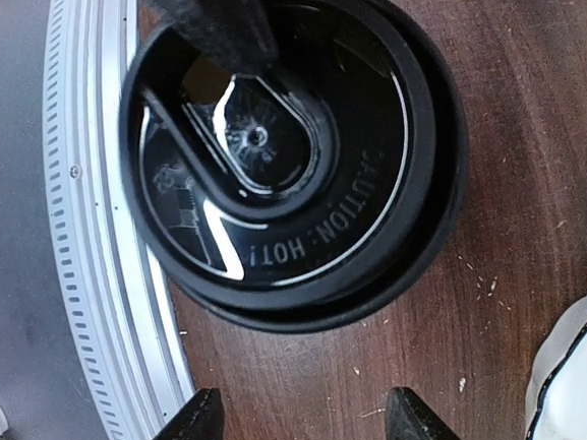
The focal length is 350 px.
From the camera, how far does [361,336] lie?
7.36 inches

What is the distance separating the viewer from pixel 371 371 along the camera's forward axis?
0.186 m

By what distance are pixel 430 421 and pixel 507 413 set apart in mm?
153

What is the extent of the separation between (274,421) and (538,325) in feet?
0.586

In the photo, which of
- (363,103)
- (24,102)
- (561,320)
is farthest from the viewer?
(24,102)

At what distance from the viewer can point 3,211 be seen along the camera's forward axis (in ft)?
0.952

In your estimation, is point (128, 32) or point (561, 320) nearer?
point (561, 320)

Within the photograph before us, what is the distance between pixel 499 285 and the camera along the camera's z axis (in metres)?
0.163

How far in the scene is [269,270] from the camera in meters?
0.067

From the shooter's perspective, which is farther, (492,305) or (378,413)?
(378,413)

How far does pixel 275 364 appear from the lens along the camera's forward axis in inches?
8.03

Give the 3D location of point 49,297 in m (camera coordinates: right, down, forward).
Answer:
(-0.234, 0.073, 0.268)

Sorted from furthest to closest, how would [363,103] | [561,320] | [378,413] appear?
[378,413] > [561,320] > [363,103]

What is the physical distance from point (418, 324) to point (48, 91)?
363 mm

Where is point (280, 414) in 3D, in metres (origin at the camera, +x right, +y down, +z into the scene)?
(-0.009, 0.129, 0.205)

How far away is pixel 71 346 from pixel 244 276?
11.68 inches

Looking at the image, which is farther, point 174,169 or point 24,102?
point 24,102

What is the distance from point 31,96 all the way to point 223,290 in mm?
352

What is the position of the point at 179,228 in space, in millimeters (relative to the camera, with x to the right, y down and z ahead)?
(-25, 2, 73)

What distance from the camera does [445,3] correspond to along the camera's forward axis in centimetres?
16.1

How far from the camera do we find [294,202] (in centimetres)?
6.5

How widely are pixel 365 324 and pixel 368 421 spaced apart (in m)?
0.068

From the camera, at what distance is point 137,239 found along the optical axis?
0.750ft
